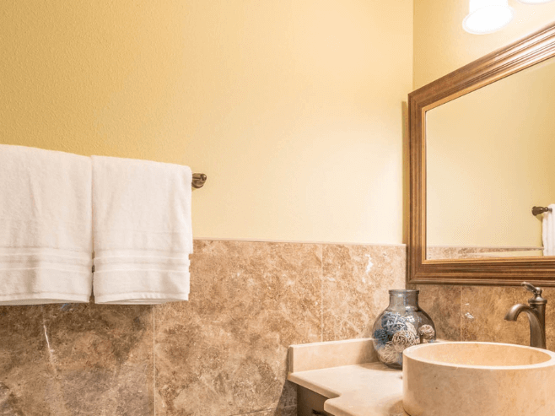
- For a two-finger grasp, how wide is the blue and white vase at (401, 327)?
A: 0.03 m
B: 0.20 m
C: 0.10 m
D: 0.05 m
- B: 0.20 m
- checking depth order, the white towel at (26, 225) or the blue and white vase at (401, 327) nearer the camera?
A: the white towel
B: the blue and white vase
- A: the white towel
